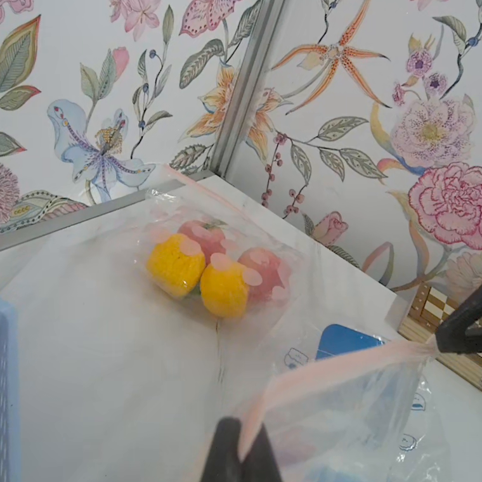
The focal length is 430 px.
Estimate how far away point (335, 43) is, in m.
0.726
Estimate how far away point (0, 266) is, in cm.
44.6
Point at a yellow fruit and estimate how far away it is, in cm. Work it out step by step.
Location: (175, 265)
Edge pixels: (158, 284), (198, 243)
Apparent size = sqrt((198 - 158)^2 + (284 - 243)^2) = 57 px
Physical size: about 6.0 cm
Distance = focal length * physical size / apparent size = 430 * 6.0 / 57 = 45.3 cm
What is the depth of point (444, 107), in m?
0.660
